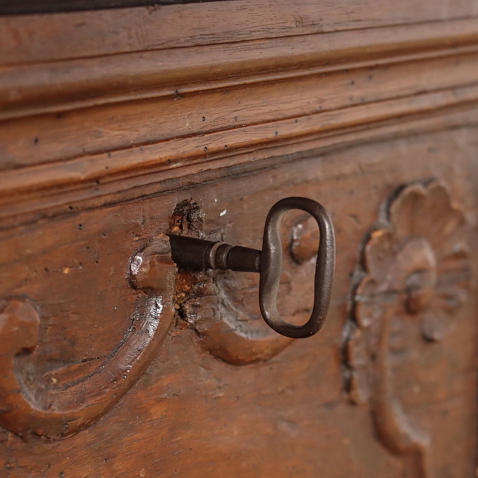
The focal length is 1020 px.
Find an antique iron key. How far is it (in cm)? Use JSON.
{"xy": [269, 264], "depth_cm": 28.9}
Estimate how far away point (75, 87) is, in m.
0.264
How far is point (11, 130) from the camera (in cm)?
26.3
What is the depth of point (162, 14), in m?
0.281
